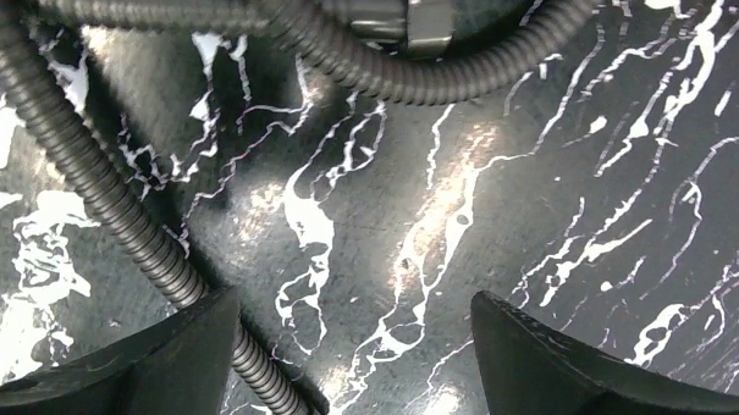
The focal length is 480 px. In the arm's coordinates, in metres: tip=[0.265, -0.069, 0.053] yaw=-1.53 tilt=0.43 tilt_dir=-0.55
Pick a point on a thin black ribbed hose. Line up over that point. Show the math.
Thin black ribbed hose: pixel (391, 78)
Going straight down, the gripper lands at: (327, 231)
Offset right in the image ≈ 0.017 m
Offset up in the image ≈ 0.062 m
Image right, in the arm's axes = (cos(yaw), sin(yaw)) = (cos(-1.53), sin(-1.53)) = (0.041, -0.999)
Image up, in the arm's axes = (-sin(yaw), cos(yaw)) = (0.999, 0.041)
Move = offset right × image right + offset up × image up = 0.017 × (0.041, -0.999) + 0.062 × (0.999, 0.041) = (0.063, -0.014) m
New position = tip + move = (0.265, -0.069) + (0.063, -0.014) = (0.328, -0.083) m
Distance to move = √(0.063² + (-0.014)²) = 0.065 m
Lined up before moving (within 0.02 m)? 0.065 ≥ 0.02, so no
